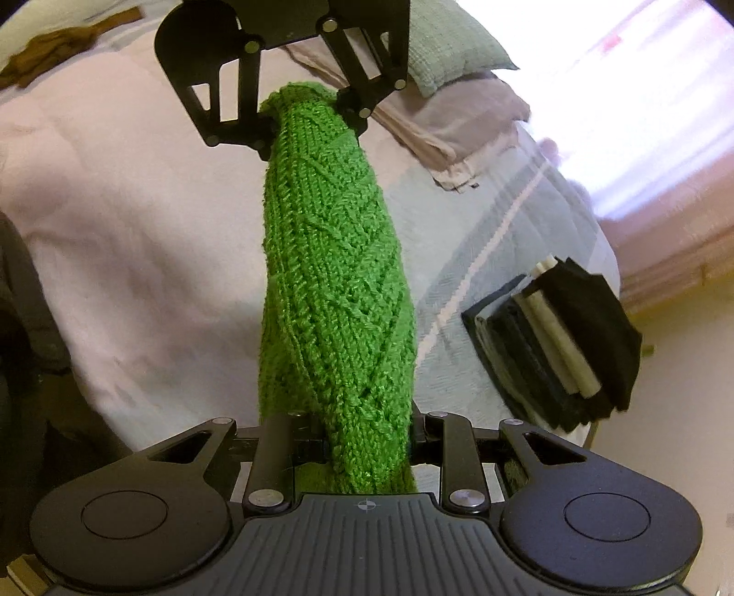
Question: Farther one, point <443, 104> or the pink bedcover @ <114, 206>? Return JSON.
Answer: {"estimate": "point <443, 104>"}

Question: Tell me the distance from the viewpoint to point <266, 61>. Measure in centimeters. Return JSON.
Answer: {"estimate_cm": 70.8}

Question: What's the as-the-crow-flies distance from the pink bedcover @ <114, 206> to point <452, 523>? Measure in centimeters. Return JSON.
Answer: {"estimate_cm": 66.6}

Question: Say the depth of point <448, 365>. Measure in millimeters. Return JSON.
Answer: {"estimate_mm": 669}

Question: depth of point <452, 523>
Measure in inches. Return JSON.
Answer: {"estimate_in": 2.0}

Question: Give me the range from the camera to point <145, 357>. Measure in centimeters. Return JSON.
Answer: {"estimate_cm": 44.5}

